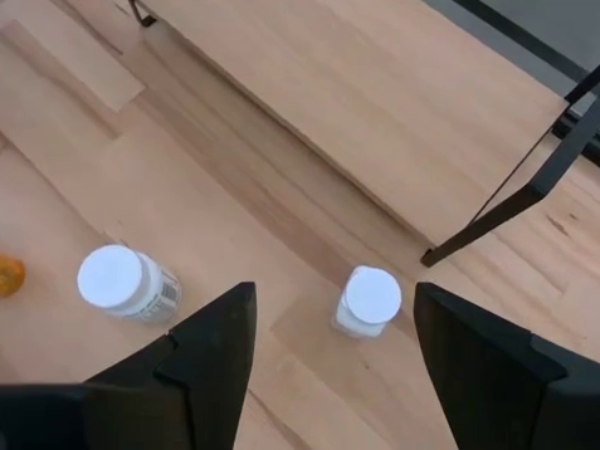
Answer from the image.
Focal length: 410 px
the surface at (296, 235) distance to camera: 15.1 in.
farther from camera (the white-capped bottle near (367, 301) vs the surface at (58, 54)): The surface at (58, 54).
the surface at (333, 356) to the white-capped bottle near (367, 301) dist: 3.7 in.
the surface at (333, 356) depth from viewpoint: 13.8 in.
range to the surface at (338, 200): 15.5 in.
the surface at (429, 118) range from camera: 14.6 in.
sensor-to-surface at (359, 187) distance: 14.3 in.
